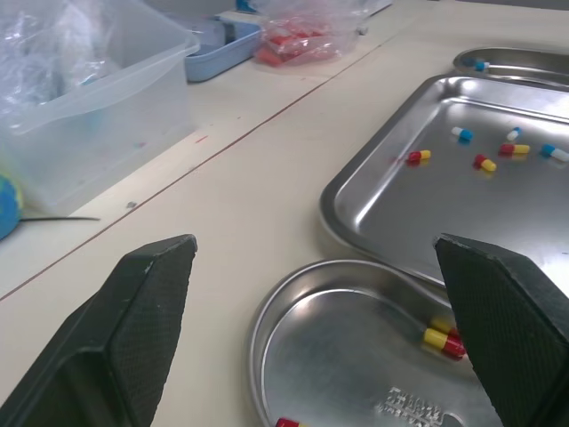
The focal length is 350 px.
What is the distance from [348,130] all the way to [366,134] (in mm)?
20

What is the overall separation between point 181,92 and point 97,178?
4.47 inches

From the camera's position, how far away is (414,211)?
0.259m

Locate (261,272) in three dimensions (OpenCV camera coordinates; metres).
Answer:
(-0.015, 0.037, 0.221)

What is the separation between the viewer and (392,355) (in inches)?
7.05

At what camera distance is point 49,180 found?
255mm

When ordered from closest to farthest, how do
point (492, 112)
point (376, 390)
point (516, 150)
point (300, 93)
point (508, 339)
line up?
point (508, 339)
point (376, 390)
point (516, 150)
point (492, 112)
point (300, 93)

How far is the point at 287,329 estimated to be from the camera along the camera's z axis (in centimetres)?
19.0

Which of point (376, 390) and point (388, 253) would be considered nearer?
point (376, 390)

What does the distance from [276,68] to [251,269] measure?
1.159 ft

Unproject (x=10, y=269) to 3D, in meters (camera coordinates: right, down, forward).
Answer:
(-0.189, 0.038, 0.237)

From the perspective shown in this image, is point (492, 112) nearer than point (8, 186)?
No

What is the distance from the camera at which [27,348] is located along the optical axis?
0.631 ft

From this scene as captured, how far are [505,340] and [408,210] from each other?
19.8 centimetres

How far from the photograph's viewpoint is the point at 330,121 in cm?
36.4

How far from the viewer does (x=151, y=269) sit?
2.80 inches

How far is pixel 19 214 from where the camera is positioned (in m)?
0.257
